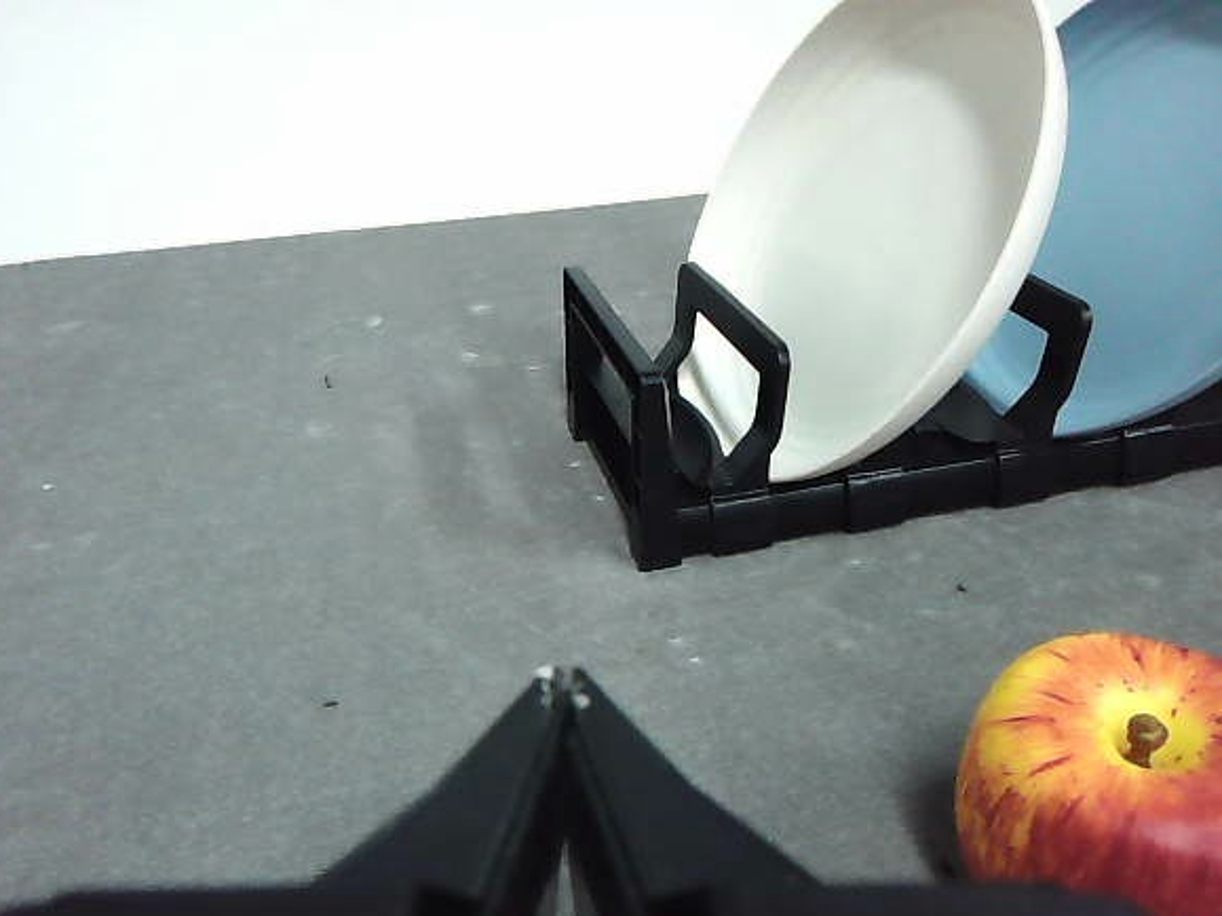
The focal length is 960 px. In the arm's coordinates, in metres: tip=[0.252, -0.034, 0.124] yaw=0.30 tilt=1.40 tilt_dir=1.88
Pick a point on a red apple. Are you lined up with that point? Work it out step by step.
Red apple: at (1106, 762)
Going straight down, the gripper lands: below the image
Gap right in the image ≈ 0.105 m
Gap up in the image ≈ 0.039 m
Image right, in the arm's axes = (cos(yaw), sin(yaw)) = (cos(0.30), sin(0.30)) = (0.955, 0.296)
Image up, in the arm's axes = (-sin(yaw), cos(yaw)) = (-0.296, 0.955)
Move = gap right × image right + gap up × image up = 0.105 × (0.955, 0.296) + 0.039 × (-0.296, 0.955) = (0.089, 0.068) m
Target = tip + move = (0.252, -0.034) + (0.089, 0.068) = (0.341, 0.034) m
Length of the move = √(0.089² + 0.068²) = 0.112 m
Lined up (within 0.02 m)? 0.112 ≥ 0.02, so no
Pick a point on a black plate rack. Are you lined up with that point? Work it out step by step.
Black plate rack: at (657, 454)
Going straight down, the gripper lands: below the image
Gap right in the image ≈ 0.029 m
Gap up in the image ≈ 0.200 m
Image right, in the arm's axes = (cos(yaw), sin(yaw)) = (cos(0.30), sin(0.30)) = (0.955, 0.296)
Image up, in the arm's axes = (-sin(yaw), cos(yaw)) = (-0.296, 0.955)
Move = gap right × image right + gap up × image up = 0.029 × (0.955, 0.296) + 0.200 × (-0.296, 0.955) = (-0.032, 0.200) m
Target = tip + move = (0.252, -0.034) + (-0.032, 0.200) = (0.220, 0.166) m
Length of the move = √((-0.032)² + 0.200²) = 0.203 m
Lined up (within 0.02 m)? 0.203 ≥ 0.02, so no
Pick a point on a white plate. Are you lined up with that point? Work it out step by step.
White plate: at (879, 224)
Going straight down, the gripper lands: below the image
Gap right in the image ≈ 0.123 m
Gap up in the image ≈ 0.282 m
Image right, in the arm's axes = (cos(yaw), sin(yaw)) = (cos(0.30), sin(0.30)) = (0.955, 0.296)
Image up, in the arm's axes = (-sin(yaw), cos(yaw)) = (-0.296, 0.955)
Move = gap right × image right + gap up × image up = 0.123 × (0.955, 0.296) + 0.282 × (-0.296, 0.955) = (0.034, 0.306) m
Target = tip + move = (0.252, -0.034) + (0.034, 0.306) = (0.286, 0.272) m
Length of the move = √(0.034² + 0.306²) = 0.308 m
Lined up (within 0.02 m)? 0.308 ≥ 0.02, so no
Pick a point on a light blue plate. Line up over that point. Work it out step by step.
Light blue plate: at (1138, 210)
Going straight down, the gripper lands: below the image
Gap right in the image ≈ 0.236 m
Gap up in the image ≈ 0.305 m
Image right, in the arm's axes = (cos(yaw), sin(yaw)) = (cos(0.30), sin(0.30)) = (0.955, 0.296)
Image up, in the arm's axes = (-sin(yaw), cos(yaw)) = (-0.296, 0.955)
Move = gap right × image right + gap up × image up = 0.236 × (0.955, 0.296) + 0.305 × (-0.296, 0.955) = (0.135, 0.361) m
Target = tip + move = (0.252, -0.034) + (0.135, 0.361) = (0.387, 0.327) m
Length of the move = √(0.135² + 0.361²) = 0.385 m
Lined up before moving (within 0.02 m)? 0.385 ≥ 0.02, so no
